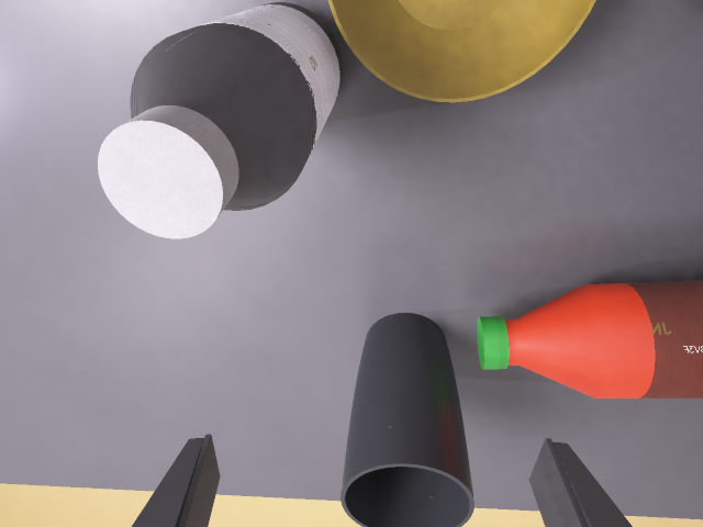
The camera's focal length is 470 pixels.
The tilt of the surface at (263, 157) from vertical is 29 deg.
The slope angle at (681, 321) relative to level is 58 deg.
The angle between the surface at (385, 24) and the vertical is 44 deg.
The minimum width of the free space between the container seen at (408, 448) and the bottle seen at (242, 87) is 0.128 meters.
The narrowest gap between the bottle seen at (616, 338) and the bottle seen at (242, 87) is 0.138 meters.
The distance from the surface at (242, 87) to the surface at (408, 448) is 0.168 meters.
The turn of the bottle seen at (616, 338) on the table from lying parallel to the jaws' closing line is 8 deg.
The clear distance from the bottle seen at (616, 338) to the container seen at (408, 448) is 0.016 meters.
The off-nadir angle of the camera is 33 deg.
